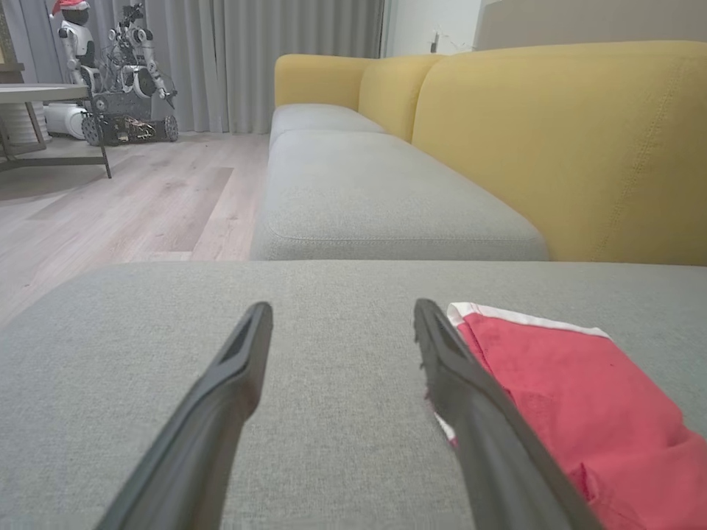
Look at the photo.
From the camera's viewpoint, the closer of the point at 61,29 and the point at 658,142 is the point at 658,142.
From the camera's viewpoint, the closer of the point at 240,188 and the point at 177,218 is the point at 177,218.
From the camera's viewpoint, the closer of the point at 477,283 and the point at 171,126 is the point at 477,283.
